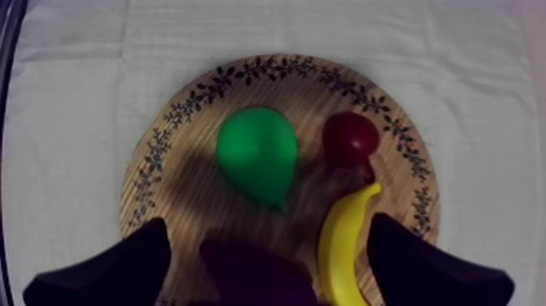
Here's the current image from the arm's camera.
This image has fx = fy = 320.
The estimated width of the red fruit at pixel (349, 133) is 4.8 cm.
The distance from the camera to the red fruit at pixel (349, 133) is 24.9 cm.
